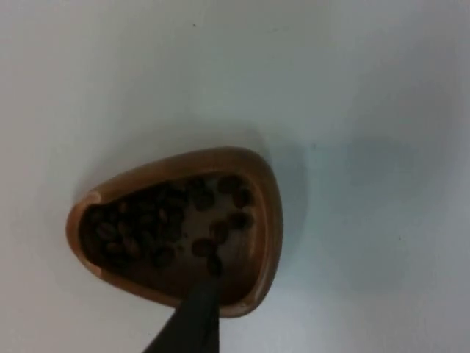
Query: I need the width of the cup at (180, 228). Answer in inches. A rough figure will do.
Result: 4 in
